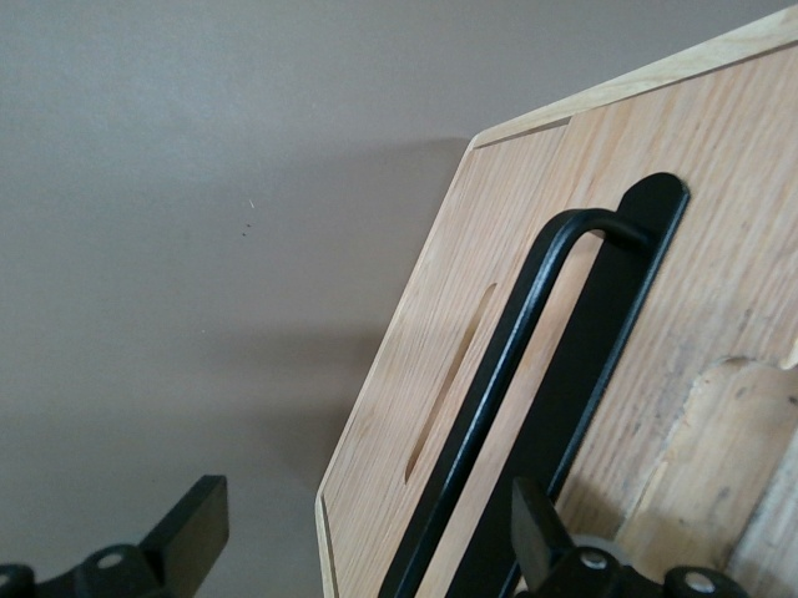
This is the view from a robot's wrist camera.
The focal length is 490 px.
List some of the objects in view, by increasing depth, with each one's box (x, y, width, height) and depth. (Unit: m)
wooden cabinet: [317, 9, 481, 589]; 0.130 m
black metal door handle: [379, 173, 311, 425]; 0.159 m

